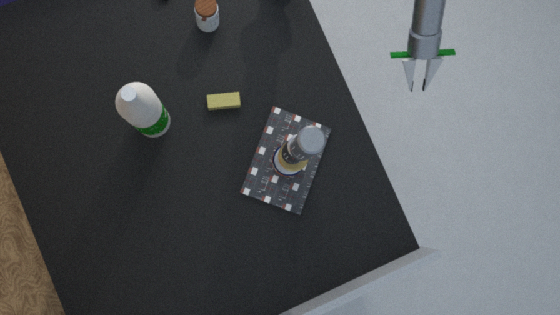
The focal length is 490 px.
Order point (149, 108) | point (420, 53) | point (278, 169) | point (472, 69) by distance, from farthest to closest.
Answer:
point (472, 69) → point (278, 169) → point (149, 108) → point (420, 53)

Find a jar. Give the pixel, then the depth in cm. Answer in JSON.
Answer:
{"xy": [207, 15], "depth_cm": 121.2}

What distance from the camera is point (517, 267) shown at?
2.29m

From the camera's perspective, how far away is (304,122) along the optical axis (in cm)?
130.9

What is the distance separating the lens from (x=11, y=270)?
1043 mm

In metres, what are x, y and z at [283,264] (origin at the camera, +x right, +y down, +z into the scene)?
(0.009, 0.281, 1.279)

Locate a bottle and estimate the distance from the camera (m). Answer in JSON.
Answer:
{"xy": [142, 109], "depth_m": 1.027}

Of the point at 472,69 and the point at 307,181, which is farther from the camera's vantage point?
the point at 472,69

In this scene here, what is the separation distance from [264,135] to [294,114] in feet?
0.33

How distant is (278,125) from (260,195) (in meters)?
0.19

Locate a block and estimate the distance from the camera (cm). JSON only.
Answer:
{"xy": [224, 100], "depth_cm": 127.6}

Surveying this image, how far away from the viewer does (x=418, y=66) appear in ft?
7.69

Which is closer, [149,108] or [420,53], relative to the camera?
[420,53]

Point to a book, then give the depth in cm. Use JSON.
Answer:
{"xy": [264, 170], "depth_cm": 128.5}

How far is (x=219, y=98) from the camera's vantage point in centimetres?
127.6

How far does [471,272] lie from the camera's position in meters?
2.27

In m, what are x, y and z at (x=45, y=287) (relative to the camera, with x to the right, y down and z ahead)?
(-0.563, 0.311, 1.168)

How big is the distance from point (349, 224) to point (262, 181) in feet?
0.85

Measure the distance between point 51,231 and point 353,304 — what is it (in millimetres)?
1410

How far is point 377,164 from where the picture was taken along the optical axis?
1.33 meters

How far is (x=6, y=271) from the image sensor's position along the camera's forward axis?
102.0cm
